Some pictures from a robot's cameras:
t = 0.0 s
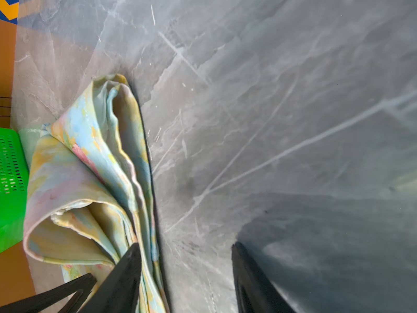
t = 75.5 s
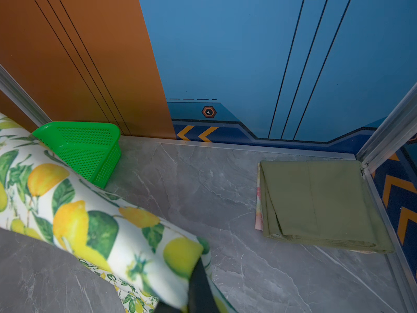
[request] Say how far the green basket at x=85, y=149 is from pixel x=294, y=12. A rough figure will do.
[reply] 30 inches
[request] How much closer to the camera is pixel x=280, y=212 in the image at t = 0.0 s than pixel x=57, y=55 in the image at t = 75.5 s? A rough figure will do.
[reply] 15 inches
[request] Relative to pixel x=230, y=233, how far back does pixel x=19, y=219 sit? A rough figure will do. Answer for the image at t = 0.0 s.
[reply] 9 inches
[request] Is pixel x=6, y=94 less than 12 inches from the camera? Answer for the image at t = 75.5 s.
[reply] nope
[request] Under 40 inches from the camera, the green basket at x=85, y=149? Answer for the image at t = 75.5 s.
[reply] yep
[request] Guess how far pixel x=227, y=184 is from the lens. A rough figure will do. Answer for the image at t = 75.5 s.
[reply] 21 inches
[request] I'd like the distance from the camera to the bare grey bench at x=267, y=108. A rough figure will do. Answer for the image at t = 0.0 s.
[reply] 3 inches
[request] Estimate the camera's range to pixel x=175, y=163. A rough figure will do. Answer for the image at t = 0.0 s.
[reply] 5 inches
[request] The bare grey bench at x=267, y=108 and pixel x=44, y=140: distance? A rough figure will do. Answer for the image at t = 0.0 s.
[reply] 8 inches
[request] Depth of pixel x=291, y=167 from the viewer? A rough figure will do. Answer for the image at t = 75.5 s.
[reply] 19 inches
